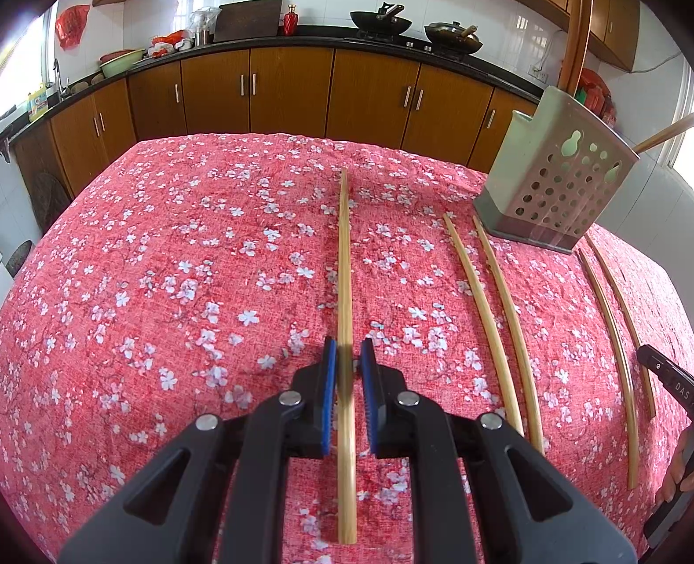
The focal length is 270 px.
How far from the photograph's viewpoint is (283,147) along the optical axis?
0.259 meters

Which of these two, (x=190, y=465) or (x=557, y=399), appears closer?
(x=190, y=465)

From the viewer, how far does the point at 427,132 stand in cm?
111.8

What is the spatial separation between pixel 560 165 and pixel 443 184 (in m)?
0.126

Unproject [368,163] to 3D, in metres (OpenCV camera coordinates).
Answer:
(0.022, -0.119, 0.253)

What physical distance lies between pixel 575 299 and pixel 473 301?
4.90 inches

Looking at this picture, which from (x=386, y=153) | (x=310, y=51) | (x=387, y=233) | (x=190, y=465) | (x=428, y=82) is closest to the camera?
(x=190, y=465)

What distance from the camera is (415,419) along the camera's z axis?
2.58 inches

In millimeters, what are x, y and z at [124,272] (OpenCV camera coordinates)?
(-150, -7, 136)

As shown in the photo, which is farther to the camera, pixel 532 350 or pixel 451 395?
pixel 532 350

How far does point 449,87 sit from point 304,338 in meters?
1.293

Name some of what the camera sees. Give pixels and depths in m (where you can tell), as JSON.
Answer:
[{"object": "dark counter", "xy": [304, 32]}, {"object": "desk", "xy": [181, 240], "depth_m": 0.160}]

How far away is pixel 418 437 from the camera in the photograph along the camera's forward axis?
0.191 feet

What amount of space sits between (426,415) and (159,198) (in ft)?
0.816

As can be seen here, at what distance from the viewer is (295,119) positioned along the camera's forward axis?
42.78 inches

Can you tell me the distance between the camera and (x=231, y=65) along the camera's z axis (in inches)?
32.87

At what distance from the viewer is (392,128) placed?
1.119 metres

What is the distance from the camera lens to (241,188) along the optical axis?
203 millimetres
